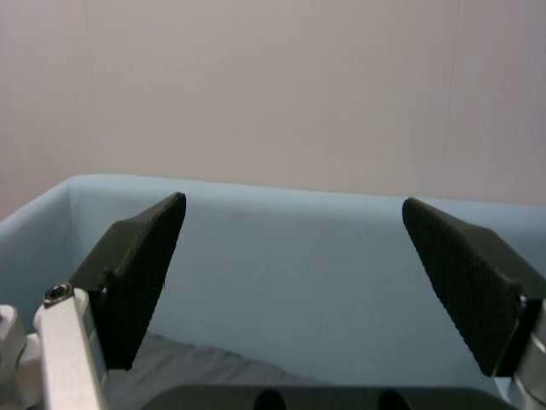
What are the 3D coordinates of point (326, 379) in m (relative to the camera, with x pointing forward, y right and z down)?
(0.774, 0.156, 0.365)

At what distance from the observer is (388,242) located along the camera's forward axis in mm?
673

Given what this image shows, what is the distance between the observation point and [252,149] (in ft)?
2.798

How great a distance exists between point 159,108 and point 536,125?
1046 mm

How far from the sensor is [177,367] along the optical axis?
80.4 centimetres

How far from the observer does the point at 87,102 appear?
1.016m

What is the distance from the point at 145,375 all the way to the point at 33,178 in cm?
88.3

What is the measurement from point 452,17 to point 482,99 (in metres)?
0.164

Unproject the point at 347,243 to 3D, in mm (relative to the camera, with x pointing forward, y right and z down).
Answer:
(705, 196, 71)

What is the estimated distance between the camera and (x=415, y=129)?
710 mm

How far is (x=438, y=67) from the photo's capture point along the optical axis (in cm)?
67.2

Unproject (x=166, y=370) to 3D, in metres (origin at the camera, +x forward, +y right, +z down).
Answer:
(0.796, -0.302, 0.356)

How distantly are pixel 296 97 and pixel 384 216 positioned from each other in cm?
34.2

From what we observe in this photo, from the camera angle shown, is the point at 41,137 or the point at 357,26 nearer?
the point at 357,26

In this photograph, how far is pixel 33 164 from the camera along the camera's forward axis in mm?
1151

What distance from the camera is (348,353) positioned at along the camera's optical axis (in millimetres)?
754

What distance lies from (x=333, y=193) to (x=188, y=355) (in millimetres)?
567

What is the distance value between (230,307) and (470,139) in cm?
73.3

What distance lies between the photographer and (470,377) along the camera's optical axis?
657 millimetres

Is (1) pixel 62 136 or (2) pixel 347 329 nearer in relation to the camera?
(2) pixel 347 329

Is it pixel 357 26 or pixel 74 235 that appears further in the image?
pixel 74 235
